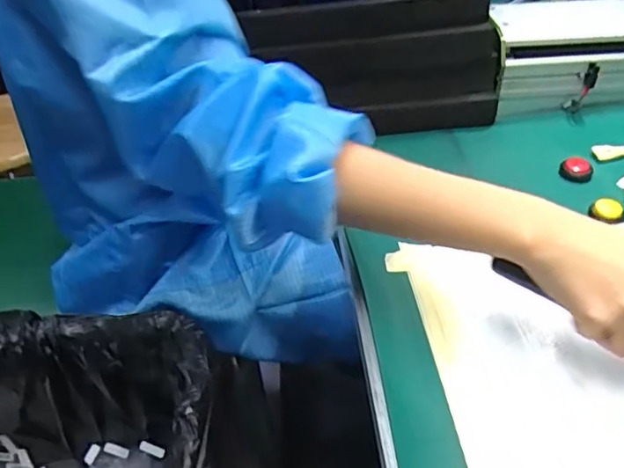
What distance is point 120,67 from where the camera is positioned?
0.381m

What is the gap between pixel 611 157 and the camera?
599mm

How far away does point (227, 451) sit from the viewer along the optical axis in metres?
0.977

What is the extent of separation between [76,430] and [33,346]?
15.8 centimetres

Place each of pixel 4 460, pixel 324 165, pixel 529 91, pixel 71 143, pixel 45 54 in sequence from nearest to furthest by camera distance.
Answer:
pixel 324 165 < pixel 45 54 < pixel 71 143 < pixel 529 91 < pixel 4 460

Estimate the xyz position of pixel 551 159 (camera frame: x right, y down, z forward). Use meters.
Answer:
(0.280, -0.087, 0.670)

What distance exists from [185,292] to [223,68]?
30.7cm

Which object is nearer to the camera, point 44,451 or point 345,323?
point 345,323

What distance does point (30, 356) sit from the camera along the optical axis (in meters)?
0.604

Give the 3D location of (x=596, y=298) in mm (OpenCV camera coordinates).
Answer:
(171, 39, 344)

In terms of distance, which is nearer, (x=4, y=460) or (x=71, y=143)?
(x=71, y=143)

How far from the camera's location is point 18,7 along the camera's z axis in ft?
1.641

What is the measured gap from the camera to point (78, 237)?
71.7 cm

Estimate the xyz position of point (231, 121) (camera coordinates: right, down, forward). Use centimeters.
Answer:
(-5.4, -7.6, 39.6)

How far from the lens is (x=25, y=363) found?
60.7cm

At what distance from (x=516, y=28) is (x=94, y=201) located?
51.8cm

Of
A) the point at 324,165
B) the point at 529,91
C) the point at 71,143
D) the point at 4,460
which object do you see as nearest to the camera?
the point at 324,165

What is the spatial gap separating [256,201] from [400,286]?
167 millimetres

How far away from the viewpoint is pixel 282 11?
22.68 inches

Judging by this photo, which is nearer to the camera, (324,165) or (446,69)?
(324,165)

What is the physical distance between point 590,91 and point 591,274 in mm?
382

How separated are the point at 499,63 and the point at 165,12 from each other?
1.293 feet

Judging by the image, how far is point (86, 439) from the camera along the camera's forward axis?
2.339 feet
